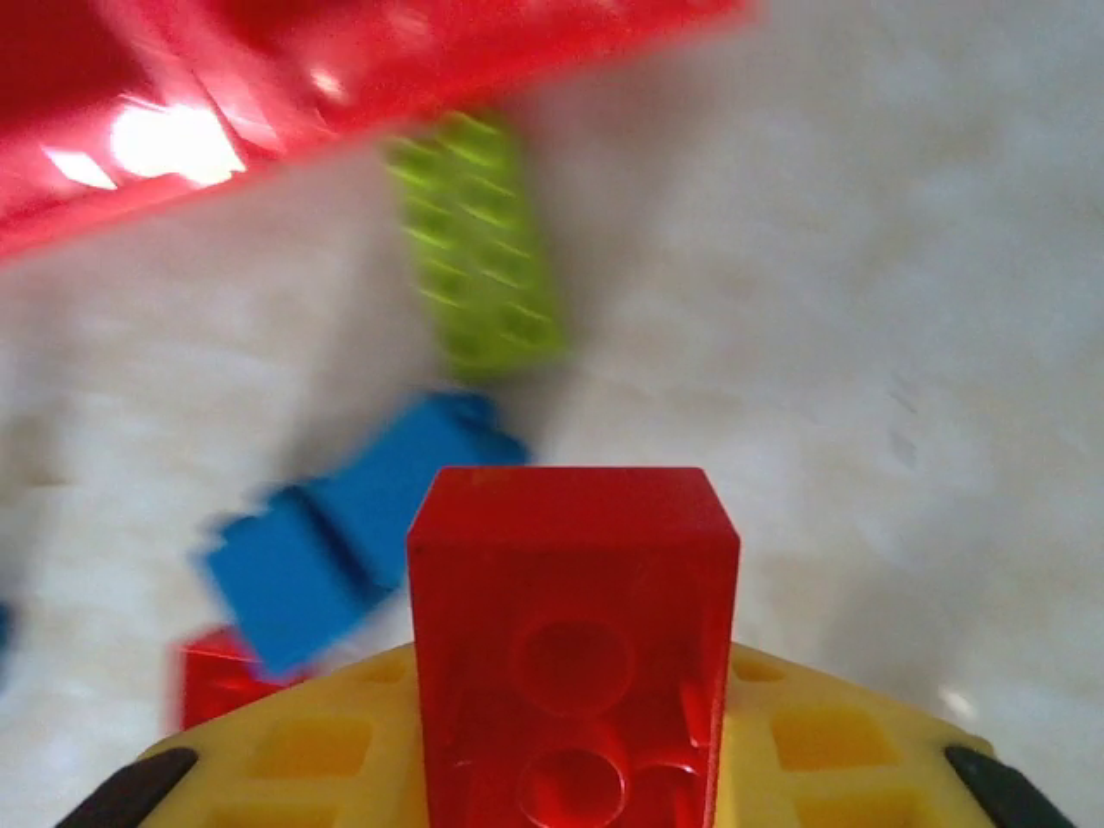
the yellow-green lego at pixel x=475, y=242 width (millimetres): 32
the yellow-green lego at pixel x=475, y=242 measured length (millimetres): 65
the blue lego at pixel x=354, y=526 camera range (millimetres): 165
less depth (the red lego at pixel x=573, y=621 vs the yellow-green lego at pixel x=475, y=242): red lego
